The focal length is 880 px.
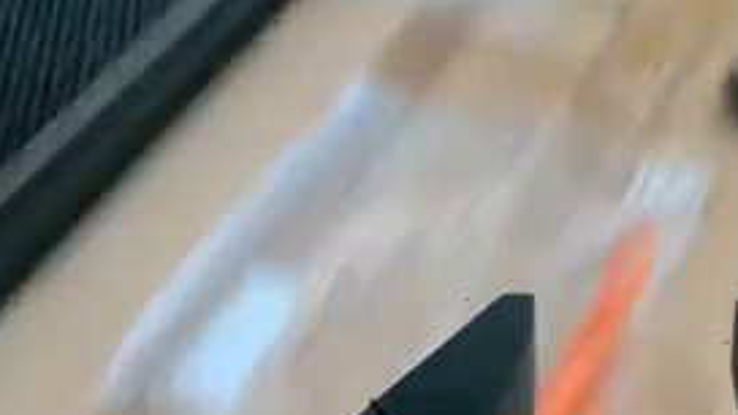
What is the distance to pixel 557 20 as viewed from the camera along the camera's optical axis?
39.0 centimetres

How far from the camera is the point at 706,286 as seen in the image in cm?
28.7

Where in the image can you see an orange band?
[592,340]

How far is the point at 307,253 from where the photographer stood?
0.319 meters

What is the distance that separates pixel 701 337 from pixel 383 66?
0.592ft

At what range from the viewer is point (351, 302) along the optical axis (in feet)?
0.993

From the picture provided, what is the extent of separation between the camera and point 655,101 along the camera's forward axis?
350 millimetres

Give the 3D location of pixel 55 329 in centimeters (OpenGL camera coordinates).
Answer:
(-9.9, -3.9, -31.4)

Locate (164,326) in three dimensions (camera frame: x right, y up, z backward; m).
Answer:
(-0.064, -0.039, -0.307)

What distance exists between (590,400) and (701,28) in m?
0.197

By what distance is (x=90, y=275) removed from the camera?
0.328 m

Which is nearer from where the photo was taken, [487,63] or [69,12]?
[487,63]

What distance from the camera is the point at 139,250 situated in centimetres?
33.1

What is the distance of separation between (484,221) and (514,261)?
0.022m

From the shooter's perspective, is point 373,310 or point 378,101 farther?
point 378,101

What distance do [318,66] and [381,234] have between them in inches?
3.94

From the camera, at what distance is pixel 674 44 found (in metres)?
0.371

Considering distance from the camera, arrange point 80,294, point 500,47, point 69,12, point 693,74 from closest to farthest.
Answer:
point 80,294
point 693,74
point 500,47
point 69,12
